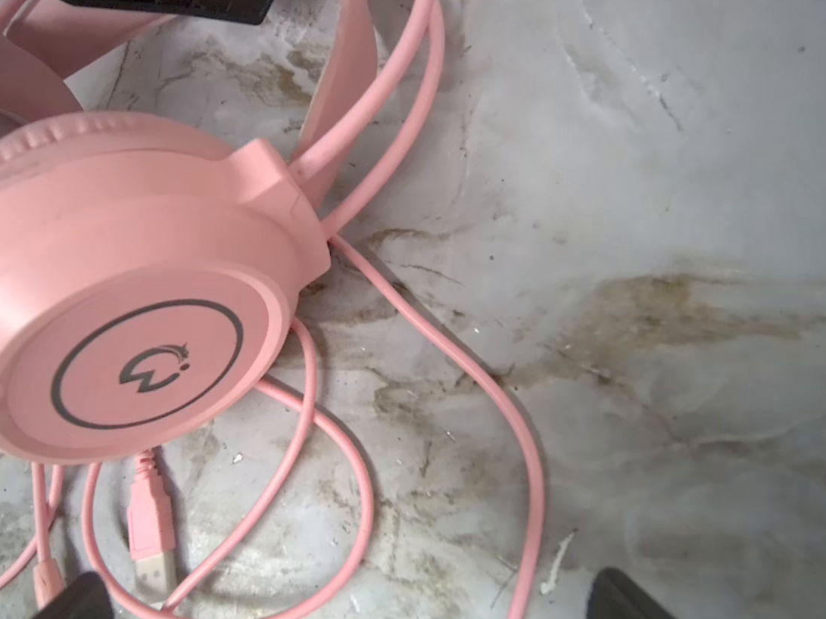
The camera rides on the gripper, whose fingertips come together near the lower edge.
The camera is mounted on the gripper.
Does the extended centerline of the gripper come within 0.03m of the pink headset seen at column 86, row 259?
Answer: No
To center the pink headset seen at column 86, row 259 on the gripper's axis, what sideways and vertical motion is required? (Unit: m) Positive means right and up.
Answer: -0.054, 0.047
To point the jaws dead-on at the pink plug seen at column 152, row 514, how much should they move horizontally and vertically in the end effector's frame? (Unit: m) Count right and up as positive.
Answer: -0.071, -0.061
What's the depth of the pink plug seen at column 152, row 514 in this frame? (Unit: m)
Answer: 0.188
